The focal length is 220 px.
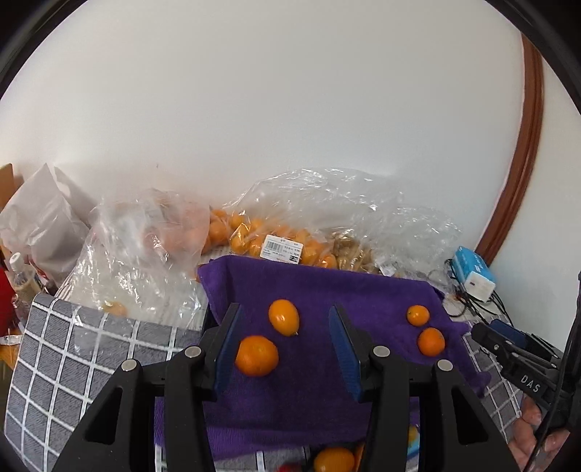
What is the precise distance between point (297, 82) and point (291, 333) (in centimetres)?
36.7

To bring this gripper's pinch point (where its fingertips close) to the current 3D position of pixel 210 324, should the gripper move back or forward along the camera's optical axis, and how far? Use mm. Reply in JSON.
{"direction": "forward", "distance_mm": 63}

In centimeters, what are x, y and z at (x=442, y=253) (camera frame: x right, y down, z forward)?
(33.3, 0.4, 39.6)

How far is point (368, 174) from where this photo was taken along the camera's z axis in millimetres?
319

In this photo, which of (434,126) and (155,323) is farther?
(434,126)

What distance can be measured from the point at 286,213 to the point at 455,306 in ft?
1.23

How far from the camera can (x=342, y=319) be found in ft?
0.32

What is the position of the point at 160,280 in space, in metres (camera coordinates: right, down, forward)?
(-0.143, 0.032, 0.223)

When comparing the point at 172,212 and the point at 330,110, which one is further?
the point at 330,110

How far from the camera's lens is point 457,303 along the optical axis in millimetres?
348

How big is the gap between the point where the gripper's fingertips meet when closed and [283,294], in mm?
148

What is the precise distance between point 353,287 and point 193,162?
1.097 ft

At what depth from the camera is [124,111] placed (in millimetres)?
266

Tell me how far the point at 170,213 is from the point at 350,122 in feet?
1.07

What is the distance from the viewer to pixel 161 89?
0.26m

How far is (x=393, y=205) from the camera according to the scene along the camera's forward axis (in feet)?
1.25

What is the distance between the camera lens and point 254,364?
17.5 cm

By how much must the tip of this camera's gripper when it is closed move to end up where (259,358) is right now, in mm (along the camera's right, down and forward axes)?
(-24, 58, 48)

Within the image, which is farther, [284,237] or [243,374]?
[284,237]

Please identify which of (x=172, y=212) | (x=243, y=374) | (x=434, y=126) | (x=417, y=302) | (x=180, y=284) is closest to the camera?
(x=243, y=374)

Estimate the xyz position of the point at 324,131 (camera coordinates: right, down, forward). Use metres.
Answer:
(0.065, -0.205, 0.339)

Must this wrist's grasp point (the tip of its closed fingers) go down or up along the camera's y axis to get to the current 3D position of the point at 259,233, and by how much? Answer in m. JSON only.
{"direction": "up", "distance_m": 0.062}

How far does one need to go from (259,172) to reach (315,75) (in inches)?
7.92

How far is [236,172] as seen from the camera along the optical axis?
36.7 centimetres

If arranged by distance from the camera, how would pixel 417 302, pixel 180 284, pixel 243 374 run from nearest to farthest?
pixel 243 374 → pixel 180 284 → pixel 417 302

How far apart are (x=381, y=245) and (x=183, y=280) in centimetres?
30.5

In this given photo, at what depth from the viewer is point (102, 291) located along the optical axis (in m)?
0.19
